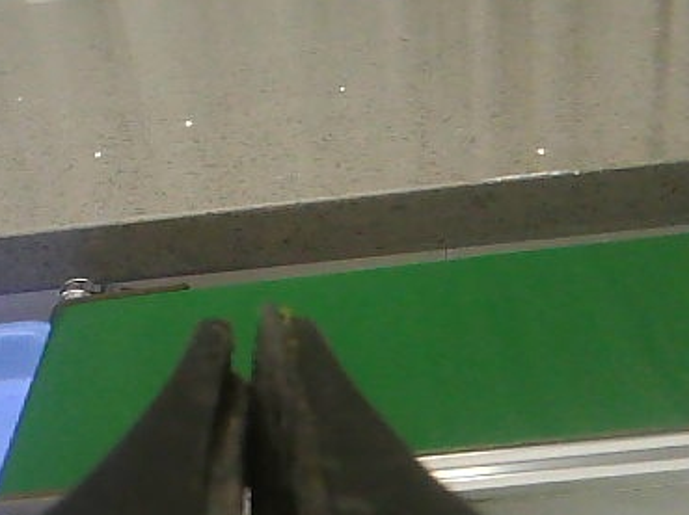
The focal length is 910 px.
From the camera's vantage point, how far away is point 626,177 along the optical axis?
55.4 centimetres

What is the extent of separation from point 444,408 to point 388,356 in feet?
0.15

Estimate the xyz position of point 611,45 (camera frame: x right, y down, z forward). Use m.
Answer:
(0.212, -0.170, 0.744)

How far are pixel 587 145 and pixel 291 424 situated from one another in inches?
20.47

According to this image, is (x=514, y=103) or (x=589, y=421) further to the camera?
(x=514, y=103)

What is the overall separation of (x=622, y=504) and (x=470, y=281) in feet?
0.42

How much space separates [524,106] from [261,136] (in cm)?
18.4

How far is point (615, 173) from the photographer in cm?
55.2

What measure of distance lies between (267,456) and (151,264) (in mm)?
471

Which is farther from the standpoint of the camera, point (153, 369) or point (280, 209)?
point (280, 209)

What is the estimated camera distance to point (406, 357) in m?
0.45

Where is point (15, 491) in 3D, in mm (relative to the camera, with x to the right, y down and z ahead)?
(-139, 99, 387)

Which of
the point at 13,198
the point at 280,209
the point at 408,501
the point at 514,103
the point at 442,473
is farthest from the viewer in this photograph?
the point at 514,103

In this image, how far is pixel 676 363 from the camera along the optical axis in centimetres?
43.0

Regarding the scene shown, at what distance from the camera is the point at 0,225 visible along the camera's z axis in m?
0.55

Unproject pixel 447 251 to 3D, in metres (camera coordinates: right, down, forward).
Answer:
(0.062, -0.004, 0.565)

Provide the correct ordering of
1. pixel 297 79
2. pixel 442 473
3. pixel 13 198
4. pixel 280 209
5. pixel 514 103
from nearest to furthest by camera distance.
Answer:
1. pixel 442 473
2. pixel 280 209
3. pixel 13 198
4. pixel 514 103
5. pixel 297 79

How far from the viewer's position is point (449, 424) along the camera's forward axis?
0.41 m

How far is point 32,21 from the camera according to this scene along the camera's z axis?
3.332 ft

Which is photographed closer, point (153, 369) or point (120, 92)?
point (153, 369)

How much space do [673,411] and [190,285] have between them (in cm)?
28.6

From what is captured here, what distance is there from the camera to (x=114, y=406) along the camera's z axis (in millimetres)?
432

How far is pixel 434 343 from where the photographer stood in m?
0.46
